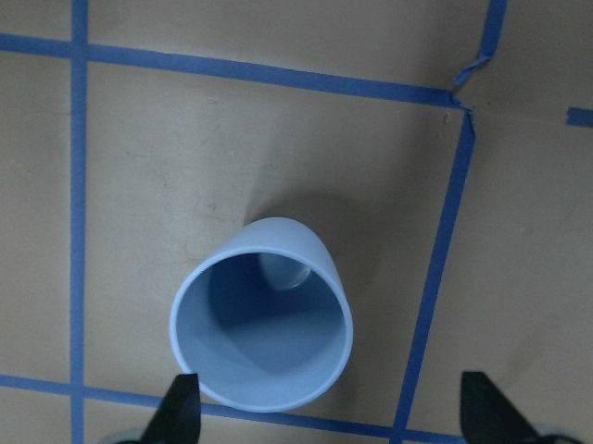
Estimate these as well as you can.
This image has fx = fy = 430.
In this image, the depth of point (31, 402) is roughly 324 millimeters.
The distance between the lens and point (447, 50) is 250 millimeters.
The estimated depth of point (397, 265) from the camera is 285 millimeters.
From the viewpoint of this photo, point (453, 404) is 312 millimeters away.
From the viewpoint of this photo, point (507, 185) is 269 millimeters away.
Point (447, 50) and point (397, 265) sit about 136 millimeters from each other.
Point (501, 269) sits 284 millimeters from the camera.
